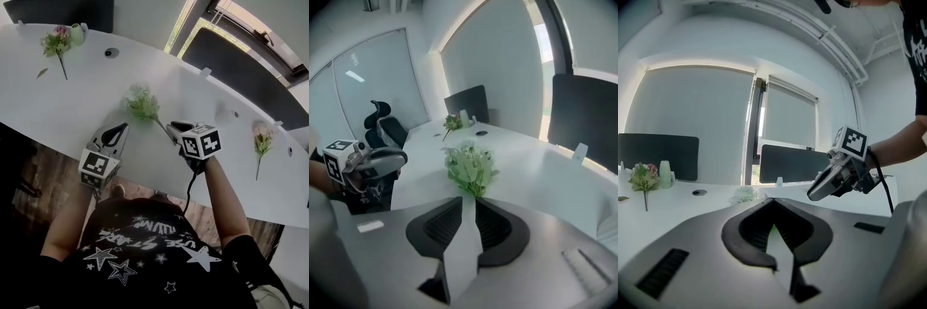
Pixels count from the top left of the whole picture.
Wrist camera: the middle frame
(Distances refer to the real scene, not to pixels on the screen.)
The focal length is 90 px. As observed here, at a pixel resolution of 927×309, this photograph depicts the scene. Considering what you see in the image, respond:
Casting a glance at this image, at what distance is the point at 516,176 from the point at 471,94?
570 mm

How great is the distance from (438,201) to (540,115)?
22.81 inches

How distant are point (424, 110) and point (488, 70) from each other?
3.390ft

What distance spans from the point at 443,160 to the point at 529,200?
0.307m

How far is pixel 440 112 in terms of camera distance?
4.257 feet

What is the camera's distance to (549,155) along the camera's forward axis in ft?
0.747

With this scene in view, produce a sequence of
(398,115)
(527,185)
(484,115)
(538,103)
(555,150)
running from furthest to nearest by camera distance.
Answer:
(398,115), (484,115), (538,103), (555,150), (527,185)

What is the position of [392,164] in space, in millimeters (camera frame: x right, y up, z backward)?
(-126, -17, -142)

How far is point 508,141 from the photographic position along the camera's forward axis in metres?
0.351

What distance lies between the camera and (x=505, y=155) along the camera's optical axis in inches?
11.40

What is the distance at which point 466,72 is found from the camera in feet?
2.276

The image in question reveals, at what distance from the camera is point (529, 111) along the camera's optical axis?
416 mm

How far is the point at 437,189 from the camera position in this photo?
24.8 cm

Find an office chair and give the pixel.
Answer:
(382,124)

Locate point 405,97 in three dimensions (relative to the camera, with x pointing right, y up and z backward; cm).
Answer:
(-81.2, 76.3, -103.0)

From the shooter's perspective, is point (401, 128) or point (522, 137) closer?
point (522, 137)

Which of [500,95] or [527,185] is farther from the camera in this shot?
[500,95]

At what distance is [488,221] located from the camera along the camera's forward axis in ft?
0.249
